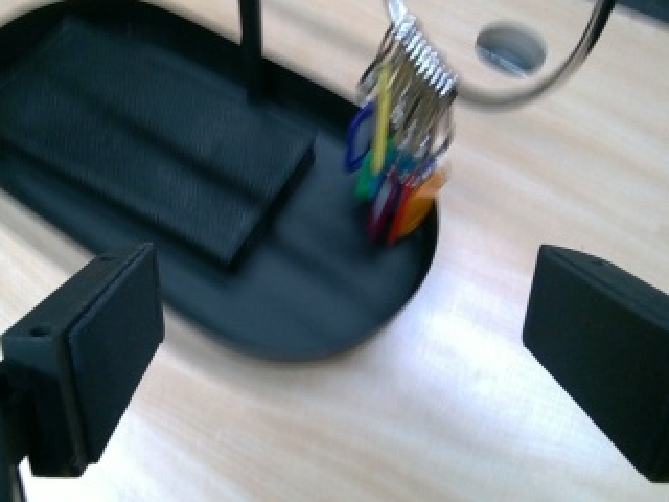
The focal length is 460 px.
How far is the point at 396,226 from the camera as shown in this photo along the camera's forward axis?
25.3 centimetres

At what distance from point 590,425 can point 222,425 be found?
0.179 meters

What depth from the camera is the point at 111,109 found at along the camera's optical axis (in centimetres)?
28.0

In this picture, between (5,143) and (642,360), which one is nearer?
(642,360)

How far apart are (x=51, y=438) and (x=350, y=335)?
180mm

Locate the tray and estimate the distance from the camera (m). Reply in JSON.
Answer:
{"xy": [323, 283], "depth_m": 0.246}

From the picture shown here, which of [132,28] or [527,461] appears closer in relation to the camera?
[527,461]

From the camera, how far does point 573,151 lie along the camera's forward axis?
0.299 meters

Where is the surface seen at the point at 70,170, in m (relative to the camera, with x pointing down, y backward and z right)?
(-0.047, -0.253, -0.153)

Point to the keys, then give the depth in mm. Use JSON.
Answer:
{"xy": [400, 157], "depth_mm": 221}

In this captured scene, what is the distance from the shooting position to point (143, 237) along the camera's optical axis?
0.248m

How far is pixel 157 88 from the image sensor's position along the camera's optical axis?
28.8 centimetres

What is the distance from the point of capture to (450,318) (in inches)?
9.67

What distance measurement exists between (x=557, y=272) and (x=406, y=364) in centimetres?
15.2

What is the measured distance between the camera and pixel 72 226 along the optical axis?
0.808 ft

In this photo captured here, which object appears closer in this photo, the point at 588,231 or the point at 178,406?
the point at 178,406

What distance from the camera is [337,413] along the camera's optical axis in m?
0.221

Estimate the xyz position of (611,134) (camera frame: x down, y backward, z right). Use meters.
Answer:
(-0.076, -0.307, 0.180)

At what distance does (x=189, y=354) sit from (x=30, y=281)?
9.7 cm
